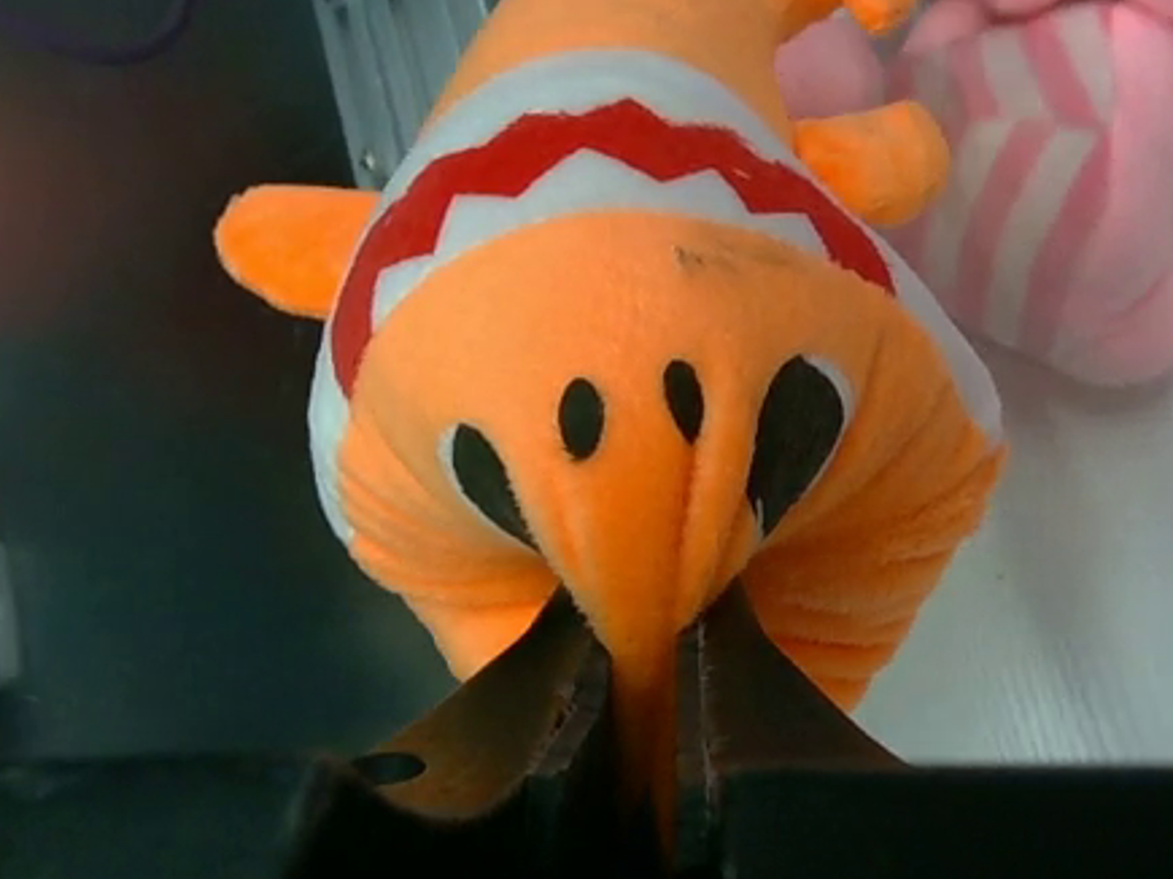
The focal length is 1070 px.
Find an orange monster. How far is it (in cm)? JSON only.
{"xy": [629, 376], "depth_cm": 11.2}
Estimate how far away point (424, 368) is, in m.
0.12
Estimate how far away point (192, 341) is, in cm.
51.8
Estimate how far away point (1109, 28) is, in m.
0.26
